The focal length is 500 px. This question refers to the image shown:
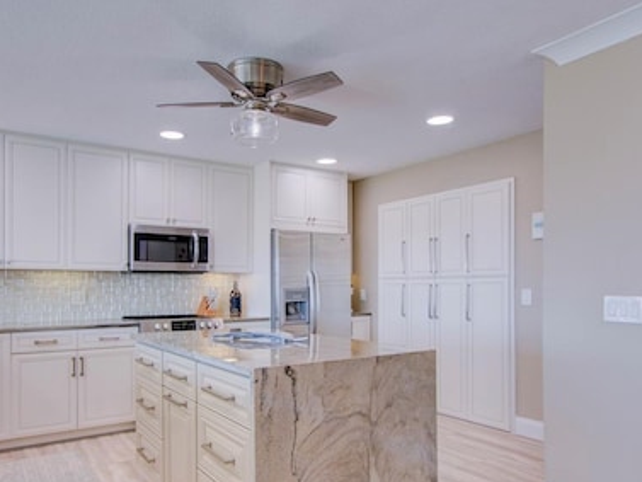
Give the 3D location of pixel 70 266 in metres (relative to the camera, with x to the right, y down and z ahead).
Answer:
(-2.03, 0.21, 3.88)

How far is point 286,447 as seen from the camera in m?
1.73

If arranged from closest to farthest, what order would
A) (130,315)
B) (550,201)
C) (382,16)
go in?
(382,16)
(550,201)
(130,315)

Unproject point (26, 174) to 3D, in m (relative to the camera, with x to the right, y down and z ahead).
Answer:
(-2.30, -0.51, 3.75)

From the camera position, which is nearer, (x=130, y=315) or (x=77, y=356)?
(x=77, y=356)

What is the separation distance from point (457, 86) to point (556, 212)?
95 cm

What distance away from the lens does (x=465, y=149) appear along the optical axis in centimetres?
460

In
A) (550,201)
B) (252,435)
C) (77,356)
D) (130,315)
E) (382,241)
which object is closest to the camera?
(252,435)

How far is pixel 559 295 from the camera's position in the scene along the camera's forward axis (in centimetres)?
268

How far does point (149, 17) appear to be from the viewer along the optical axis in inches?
86.9

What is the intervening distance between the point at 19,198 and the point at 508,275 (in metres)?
3.89

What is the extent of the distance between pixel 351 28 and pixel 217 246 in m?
2.74

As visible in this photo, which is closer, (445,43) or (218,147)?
(445,43)

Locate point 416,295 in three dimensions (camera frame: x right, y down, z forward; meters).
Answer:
(0.87, 0.53, 4.85)

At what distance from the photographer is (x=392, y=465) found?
6.62 feet

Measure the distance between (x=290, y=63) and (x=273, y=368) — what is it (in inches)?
65.9

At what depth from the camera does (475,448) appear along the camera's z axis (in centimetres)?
367

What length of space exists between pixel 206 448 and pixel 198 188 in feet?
9.92

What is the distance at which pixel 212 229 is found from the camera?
15.3 feet

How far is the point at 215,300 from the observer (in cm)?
488

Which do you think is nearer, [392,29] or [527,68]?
[392,29]

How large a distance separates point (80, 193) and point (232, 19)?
2.41m

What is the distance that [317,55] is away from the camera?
8.62 feet
